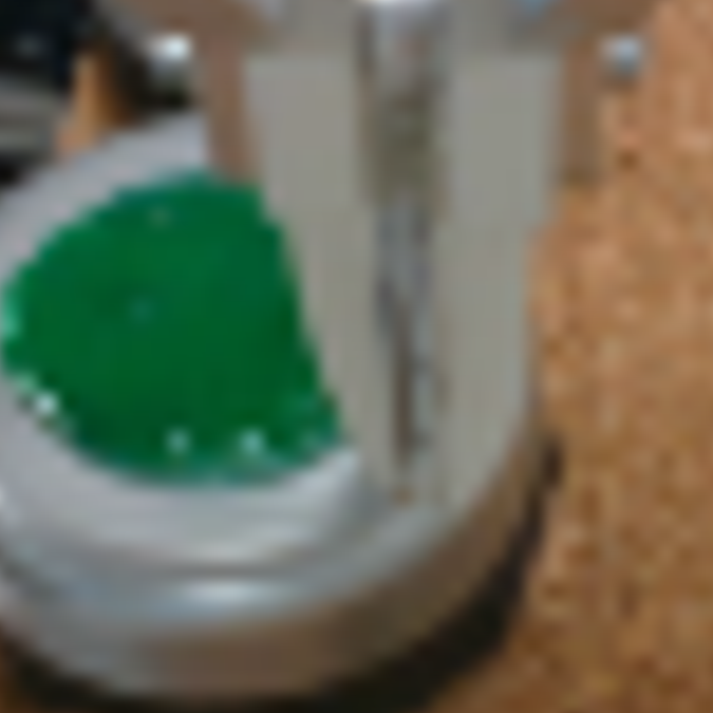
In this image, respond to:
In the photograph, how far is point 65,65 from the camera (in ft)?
7.057

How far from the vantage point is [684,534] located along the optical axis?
238mm

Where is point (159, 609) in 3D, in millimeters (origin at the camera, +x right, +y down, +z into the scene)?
(-20, 26, 200)

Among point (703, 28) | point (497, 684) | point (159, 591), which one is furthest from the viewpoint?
point (703, 28)

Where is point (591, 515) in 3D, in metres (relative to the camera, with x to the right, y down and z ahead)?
(0.029, 0.020, 0.240)

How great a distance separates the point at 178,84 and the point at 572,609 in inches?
3.41

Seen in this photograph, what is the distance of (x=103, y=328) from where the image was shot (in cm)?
20.9

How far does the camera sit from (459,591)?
210 millimetres

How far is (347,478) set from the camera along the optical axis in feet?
0.657

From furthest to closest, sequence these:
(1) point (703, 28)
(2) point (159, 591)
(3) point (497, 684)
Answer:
(1) point (703, 28) > (3) point (497, 684) > (2) point (159, 591)

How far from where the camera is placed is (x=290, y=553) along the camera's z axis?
198mm

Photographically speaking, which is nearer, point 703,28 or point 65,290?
point 65,290

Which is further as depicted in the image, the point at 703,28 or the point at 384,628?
the point at 703,28

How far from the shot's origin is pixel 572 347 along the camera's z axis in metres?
0.255

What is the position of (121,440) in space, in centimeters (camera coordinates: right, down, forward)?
(-2.4, 0.9, 20.1)

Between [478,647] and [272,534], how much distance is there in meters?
0.037

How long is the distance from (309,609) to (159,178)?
5.4 cm

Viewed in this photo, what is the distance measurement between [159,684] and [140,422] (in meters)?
0.028

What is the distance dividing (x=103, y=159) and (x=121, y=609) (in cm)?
5.5

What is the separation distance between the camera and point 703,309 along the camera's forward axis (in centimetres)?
25.8

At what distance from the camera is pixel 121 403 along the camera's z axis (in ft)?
0.667
